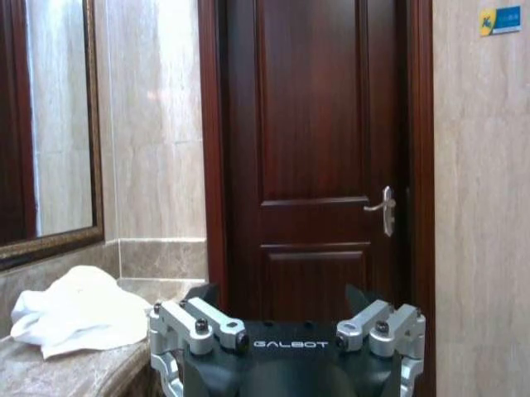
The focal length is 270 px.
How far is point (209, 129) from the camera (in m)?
1.035
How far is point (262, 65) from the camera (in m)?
1.124
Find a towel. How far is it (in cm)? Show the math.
Location: (74, 311)
Edges: (73, 267), (84, 349)
Span in pixels = √((84 − 73)² + (349 − 267)²) = 83 px
Physical span ≈ 20.2 cm
Distance from the camera = focal length × physical span / span in pixels = 270 × 20.2 / 83 = 65.7 cm
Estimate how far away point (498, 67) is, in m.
0.918
